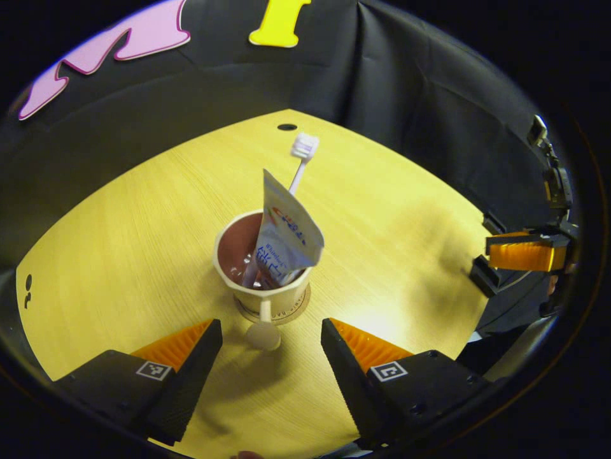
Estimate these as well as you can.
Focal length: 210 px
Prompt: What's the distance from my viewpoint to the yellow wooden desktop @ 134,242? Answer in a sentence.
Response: The z-distance from the camera to the yellow wooden desktop @ 134,242 is 9.0in.

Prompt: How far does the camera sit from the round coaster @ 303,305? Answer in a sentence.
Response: Looking through the camera, the round coaster @ 303,305 is about 8.4in away.

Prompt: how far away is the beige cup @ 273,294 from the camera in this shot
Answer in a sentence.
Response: From the look of it, the beige cup @ 273,294 is 5.1in from the camera.

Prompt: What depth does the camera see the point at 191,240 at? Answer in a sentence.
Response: Seen from the camera, the point at 191,240 lies at a depth of 9.8in.

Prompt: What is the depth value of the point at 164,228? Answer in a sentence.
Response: The point at 164,228 sits 9.9in from the camera.

